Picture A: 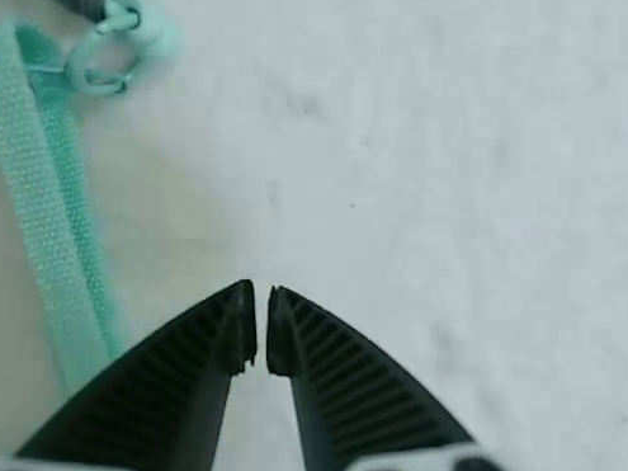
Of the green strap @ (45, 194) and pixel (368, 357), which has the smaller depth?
Checking the green strap @ (45, 194) against pixel (368, 357), the one with less depth is pixel (368, 357).
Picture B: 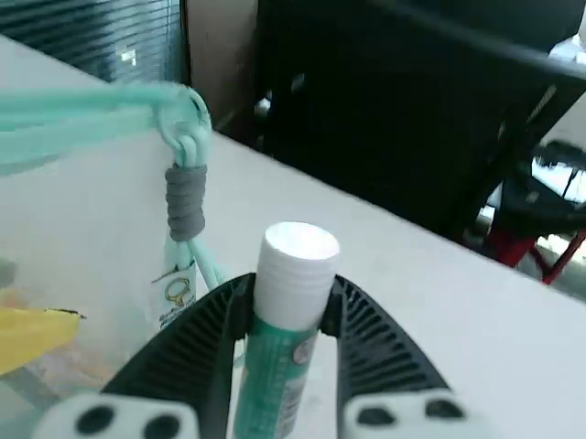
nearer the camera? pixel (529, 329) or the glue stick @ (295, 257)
Of pixel (529, 329) and the glue stick @ (295, 257), the lower depth value goes to the glue stick @ (295, 257).
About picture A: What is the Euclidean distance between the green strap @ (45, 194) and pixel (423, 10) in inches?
Between the green strap @ (45, 194) and pixel (423, 10), the distance is 4.2 inches.
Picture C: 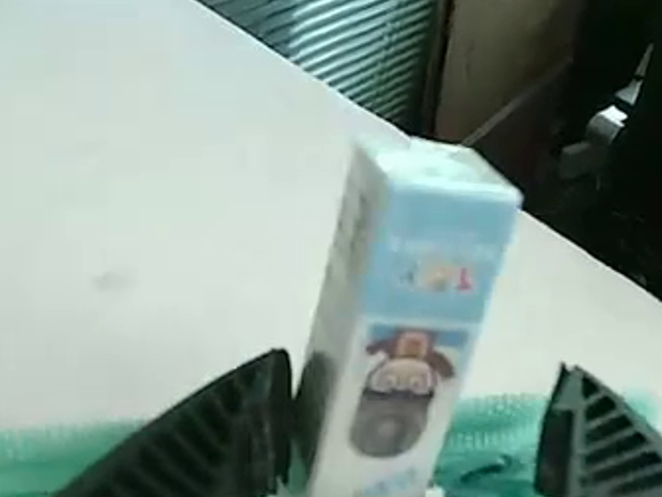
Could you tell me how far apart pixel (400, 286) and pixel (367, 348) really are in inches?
Straight-line distance, pixel (400, 286) to pixel (367, 348): 0.4 inches.
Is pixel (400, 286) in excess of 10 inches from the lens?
No
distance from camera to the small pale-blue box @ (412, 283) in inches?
The range from the camera to the small pale-blue box @ (412, 283) is 4.7 inches.
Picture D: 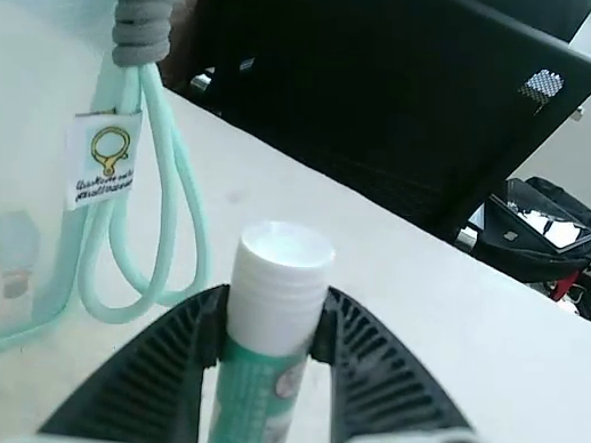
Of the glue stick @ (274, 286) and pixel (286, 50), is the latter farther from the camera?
Yes
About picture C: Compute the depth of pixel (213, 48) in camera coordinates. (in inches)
Pixel (213, 48) sits 21.8 inches from the camera.
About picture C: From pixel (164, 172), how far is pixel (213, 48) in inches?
The estimated distance from pixel (213, 48) to pixel (164, 172) is 4.8 inches.
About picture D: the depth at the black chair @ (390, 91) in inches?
By my estimate, the black chair @ (390, 91) is 24.2 inches from the camera.
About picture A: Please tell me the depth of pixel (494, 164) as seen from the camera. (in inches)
The depth of pixel (494, 164) is 6.2 inches.
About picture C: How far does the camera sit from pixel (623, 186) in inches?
Pixel (623, 186) sits 29.8 inches from the camera.
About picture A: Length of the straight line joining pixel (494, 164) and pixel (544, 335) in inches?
From pixel (494, 164) to pixel (544, 335) it is 2.0 inches.
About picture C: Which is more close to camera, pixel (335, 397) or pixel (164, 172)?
Pixel (335, 397) and pixel (164, 172) differ in depth, and the closer of them is pixel (335, 397).
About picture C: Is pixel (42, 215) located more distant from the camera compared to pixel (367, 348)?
Yes
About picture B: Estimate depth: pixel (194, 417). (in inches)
By my estimate, pixel (194, 417) is 3.0 inches from the camera.
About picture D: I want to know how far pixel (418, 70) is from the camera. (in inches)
Pixel (418, 70) lies at roughly 23.2 inches from the camera.
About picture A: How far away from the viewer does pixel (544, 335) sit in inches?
Pixel (544, 335) has a depth from the camera of 6.6 inches.
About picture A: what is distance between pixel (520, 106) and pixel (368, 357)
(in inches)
Going straight from pixel (520, 106) to pixel (368, 357) covers 3.4 inches.
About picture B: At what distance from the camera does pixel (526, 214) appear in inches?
The z-distance from the camera to pixel (526, 214) is 38.3 inches.
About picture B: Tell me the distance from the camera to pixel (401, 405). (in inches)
Pixel (401, 405) sits 3.0 inches from the camera.
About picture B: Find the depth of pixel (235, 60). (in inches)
Pixel (235, 60) lies at roughly 49.5 inches from the camera.
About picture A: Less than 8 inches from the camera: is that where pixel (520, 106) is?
Yes
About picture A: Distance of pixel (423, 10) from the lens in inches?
The range from the camera to pixel (423, 10) is 5.9 inches.
